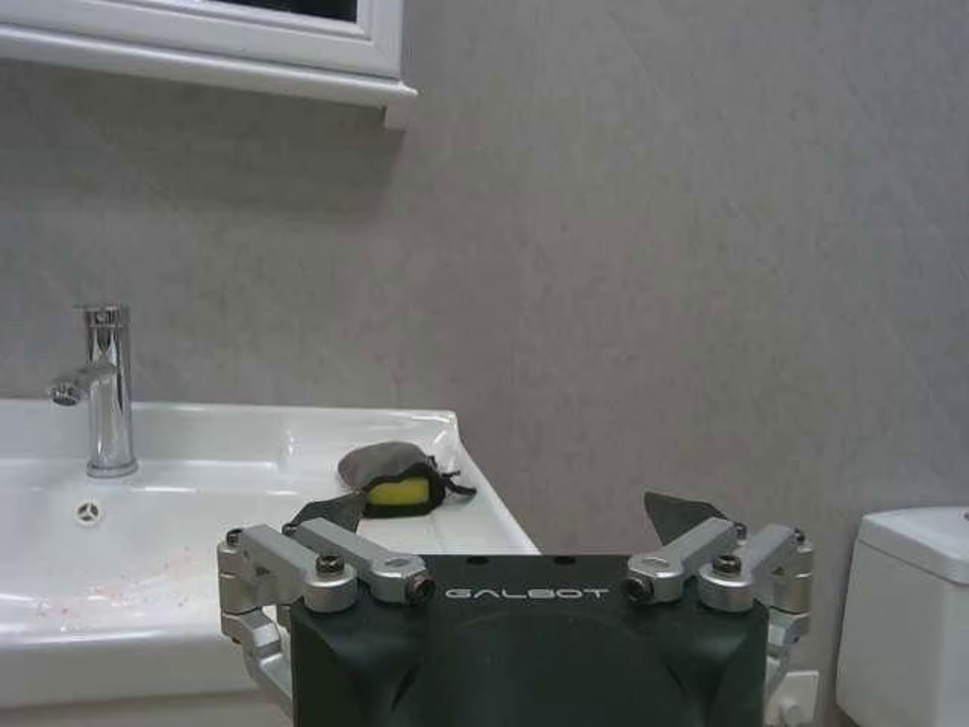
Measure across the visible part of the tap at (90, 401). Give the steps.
True span ≈ 19.2 cm
Edges: (86, 306), (94, 476)
Span in pixels = √((94 − 86)² + (476 − 306)²) = 170 px
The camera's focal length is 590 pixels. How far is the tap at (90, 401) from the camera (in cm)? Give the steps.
Depth = focal length × true span / span in pixels = 590 × 19.2 / 170 = 66.6 cm
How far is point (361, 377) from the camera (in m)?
0.780
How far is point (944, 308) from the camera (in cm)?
95.2
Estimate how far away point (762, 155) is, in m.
0.860
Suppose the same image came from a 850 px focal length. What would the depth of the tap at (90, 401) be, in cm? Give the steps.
Depth = focal length × true span / span in pixels = 850 × 19.2 / 170 = 96.0 cm
